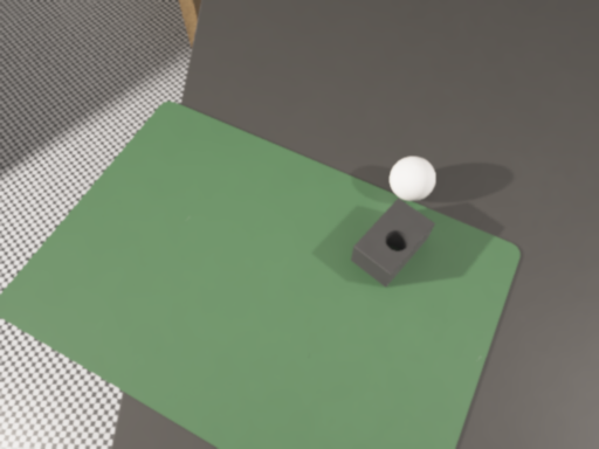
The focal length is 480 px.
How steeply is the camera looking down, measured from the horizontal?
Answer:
62°
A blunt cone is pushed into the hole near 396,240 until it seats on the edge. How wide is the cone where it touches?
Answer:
2.0cm
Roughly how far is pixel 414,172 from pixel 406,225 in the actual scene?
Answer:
5.2cm
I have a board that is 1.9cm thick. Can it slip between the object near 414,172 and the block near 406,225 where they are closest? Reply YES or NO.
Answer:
NO
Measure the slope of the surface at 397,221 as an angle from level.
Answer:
0°
